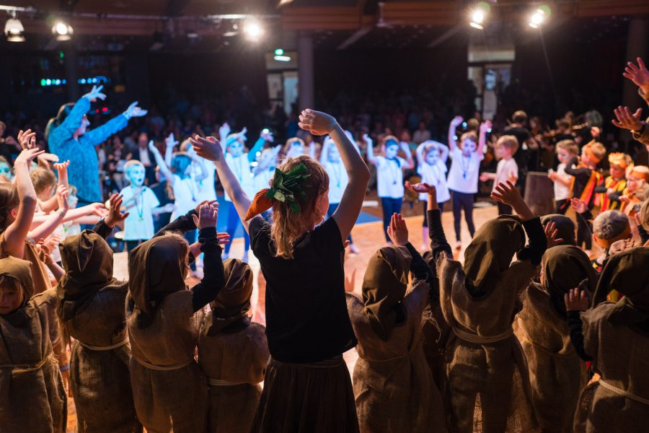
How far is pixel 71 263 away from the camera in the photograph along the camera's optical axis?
2.58 m

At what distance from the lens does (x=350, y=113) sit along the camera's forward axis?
1648 cm

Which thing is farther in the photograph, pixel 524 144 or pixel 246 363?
pixel 524 144

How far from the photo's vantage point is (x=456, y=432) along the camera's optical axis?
8.68 ft

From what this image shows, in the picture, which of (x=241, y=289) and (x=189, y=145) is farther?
(x=189, y=145)

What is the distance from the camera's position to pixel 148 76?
18641 mm

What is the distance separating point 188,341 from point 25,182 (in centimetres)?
123

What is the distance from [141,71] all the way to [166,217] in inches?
506

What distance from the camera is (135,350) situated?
8.19 ft

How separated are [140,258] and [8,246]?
1.01 meters

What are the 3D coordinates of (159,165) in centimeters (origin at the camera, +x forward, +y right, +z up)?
(650, -180, 56)

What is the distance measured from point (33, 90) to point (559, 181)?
50.5 ft

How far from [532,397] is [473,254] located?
808 millimetres

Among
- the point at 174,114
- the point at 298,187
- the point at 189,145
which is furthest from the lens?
the point at 174,114

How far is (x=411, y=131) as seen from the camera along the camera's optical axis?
1539 cm

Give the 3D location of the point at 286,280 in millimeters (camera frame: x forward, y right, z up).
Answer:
(1960, -125, -210)

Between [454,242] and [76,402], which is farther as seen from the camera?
[454,242]

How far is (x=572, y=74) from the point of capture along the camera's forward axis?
18828mm

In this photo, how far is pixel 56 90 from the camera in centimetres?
1742

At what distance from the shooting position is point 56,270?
3398 millimetres

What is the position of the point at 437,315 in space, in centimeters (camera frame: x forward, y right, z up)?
(292, 55, -49)

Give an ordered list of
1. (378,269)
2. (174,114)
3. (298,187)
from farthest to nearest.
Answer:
(174,114) > (378,269) > (298,187)

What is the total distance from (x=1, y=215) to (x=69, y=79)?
493 inches
